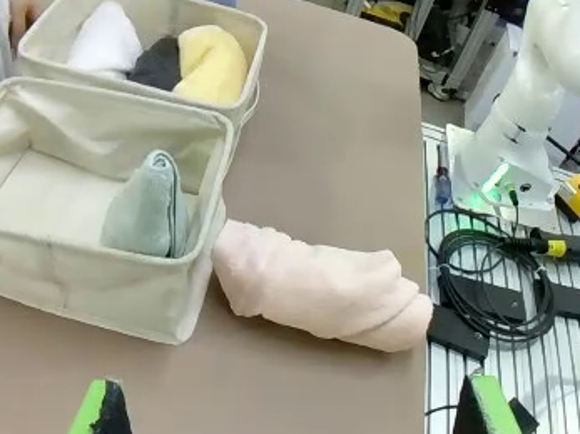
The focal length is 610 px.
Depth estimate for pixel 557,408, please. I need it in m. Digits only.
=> 0.85
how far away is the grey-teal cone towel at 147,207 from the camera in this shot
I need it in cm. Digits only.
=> 50
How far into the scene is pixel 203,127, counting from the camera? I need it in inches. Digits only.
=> 26
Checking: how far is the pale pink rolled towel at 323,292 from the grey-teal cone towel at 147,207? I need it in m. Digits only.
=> 0.20
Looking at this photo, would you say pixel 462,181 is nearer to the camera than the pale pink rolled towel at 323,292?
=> no
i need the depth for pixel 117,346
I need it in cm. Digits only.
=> 59
